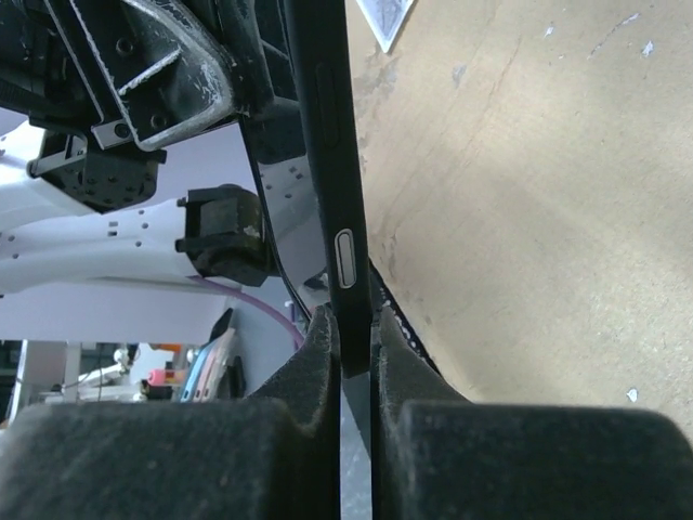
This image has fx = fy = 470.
Say the depth of the side button at x=347, y=258.
[A] 31.7 centimeters
[B] 53.4 centimeters
[C] 11.1 centimeters
[D] 18.8 centimeters
Answer: [C]
What distance separates the spot at x=129, y=125 from the camera?
[A] 85.5 centimeters
[B] 52.0 centimeters
[C] 31.6 centimeters
[D] 19.2 centimeters
Answer: [D]
From the camera, how far is the spot at x=286, y=359?
[A] 30.9 centimeters
[B] 16.0 centimeters
[C] 59.5 centimeters
Answer: [C]
The spot at x=162, y=67: less than 9.2 centimeters from camera?
[A] No
[B] Yes
Answer: [A]
Which has more distance from the camera: the spot at x=680, y=231 or the spot at x=311, y=384?
[A] the spot at x=311, y=384
[B] the spot at x=680, y=231
Answer: [B]
Please determine whether the spot at x=10, y=38 is closer to the camera than the spot at x=676, y=290.
[A] No
[B] Yes
Answer: [A]
